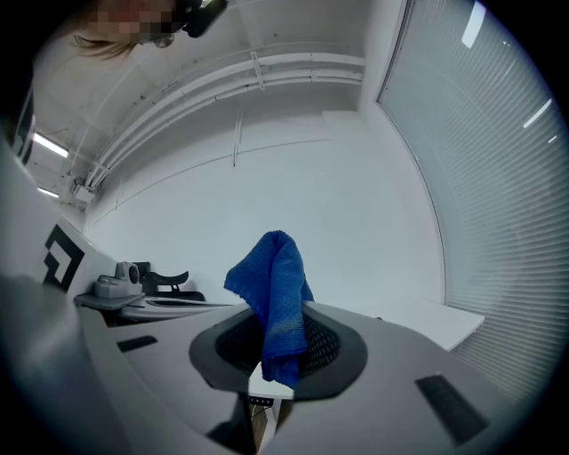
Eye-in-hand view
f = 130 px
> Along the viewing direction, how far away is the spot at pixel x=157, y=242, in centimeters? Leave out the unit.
103.9
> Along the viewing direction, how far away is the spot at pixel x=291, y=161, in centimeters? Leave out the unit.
102.1
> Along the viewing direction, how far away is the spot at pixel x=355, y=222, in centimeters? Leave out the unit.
89.0
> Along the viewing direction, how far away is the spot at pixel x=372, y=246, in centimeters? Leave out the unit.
85.0
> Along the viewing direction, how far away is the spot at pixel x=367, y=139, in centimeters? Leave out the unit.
98.8
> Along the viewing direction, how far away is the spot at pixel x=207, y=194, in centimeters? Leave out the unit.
105.2
